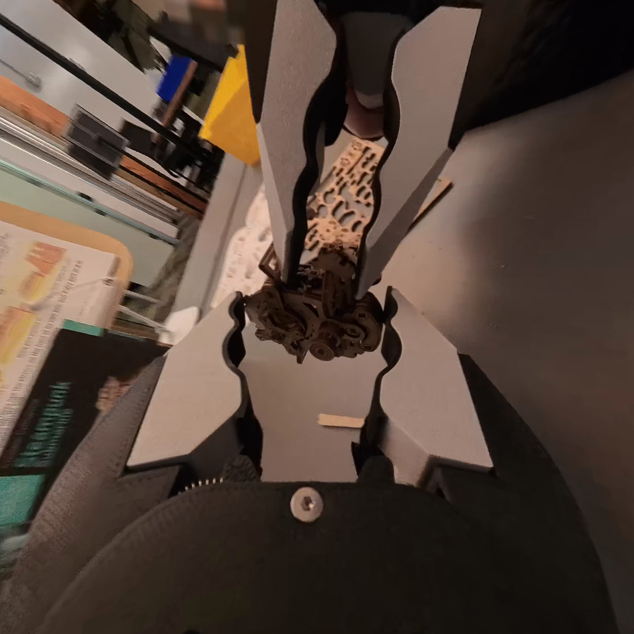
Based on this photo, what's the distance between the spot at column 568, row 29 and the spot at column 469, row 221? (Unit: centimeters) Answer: approx. 11.9 centimeters
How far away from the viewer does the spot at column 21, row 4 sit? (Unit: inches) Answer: approx. 137.9 inches
